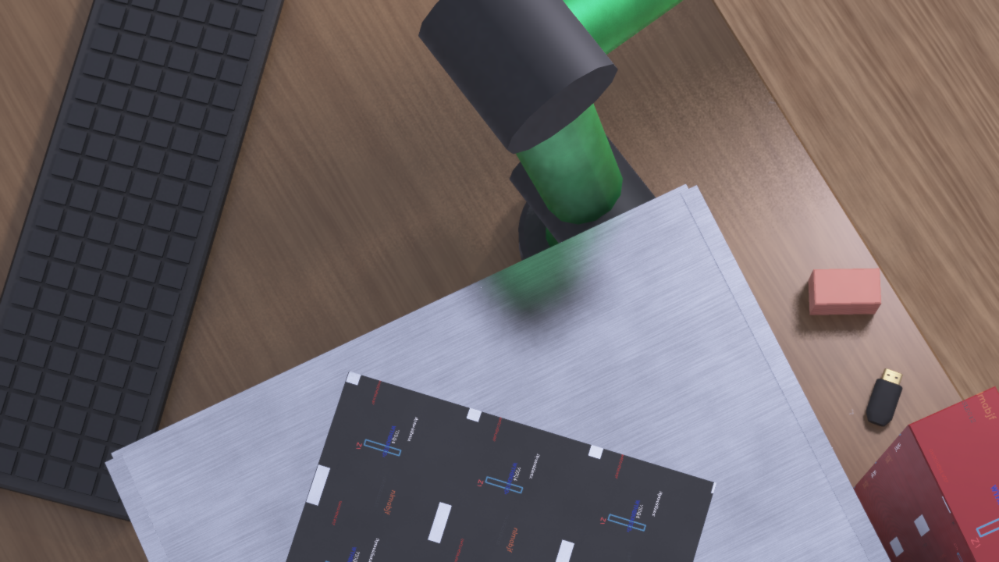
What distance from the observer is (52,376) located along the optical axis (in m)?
1.647

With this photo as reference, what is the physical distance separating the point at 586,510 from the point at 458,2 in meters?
0.335

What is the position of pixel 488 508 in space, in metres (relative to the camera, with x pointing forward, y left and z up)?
(1.355, 0.006, -0.128)

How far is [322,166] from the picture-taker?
5.562 feet

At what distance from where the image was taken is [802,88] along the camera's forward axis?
247.0 centimetres

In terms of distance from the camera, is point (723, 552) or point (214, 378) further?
point (214, 378)

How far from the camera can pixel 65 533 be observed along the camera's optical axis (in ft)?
5.380

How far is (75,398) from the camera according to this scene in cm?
164.4

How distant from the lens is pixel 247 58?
5.566 feet

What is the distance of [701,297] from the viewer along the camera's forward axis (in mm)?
1395

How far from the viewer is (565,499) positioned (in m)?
1.356

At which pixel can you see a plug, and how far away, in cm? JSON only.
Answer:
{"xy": [884, 398], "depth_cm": 163.8}

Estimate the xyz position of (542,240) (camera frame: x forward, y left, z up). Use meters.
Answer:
(1.644, -0.030, 0.028)

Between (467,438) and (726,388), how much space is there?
0.497ft

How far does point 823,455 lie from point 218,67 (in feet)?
1.836

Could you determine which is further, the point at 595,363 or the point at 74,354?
the point at 74,354

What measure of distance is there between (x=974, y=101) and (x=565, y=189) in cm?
115.8
